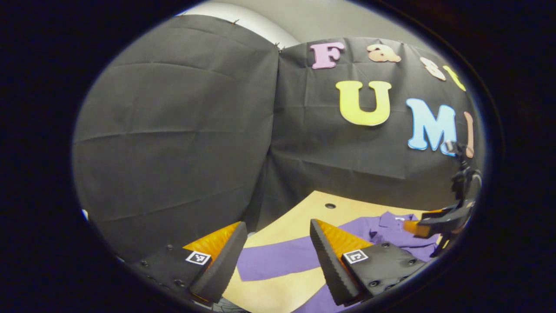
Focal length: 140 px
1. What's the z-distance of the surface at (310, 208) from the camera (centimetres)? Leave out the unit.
60.2
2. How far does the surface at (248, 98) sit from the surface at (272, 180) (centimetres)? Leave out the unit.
74.4
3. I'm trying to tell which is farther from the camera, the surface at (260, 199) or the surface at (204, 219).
surface at (260, 199)
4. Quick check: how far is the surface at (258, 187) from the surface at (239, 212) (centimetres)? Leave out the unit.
28.7
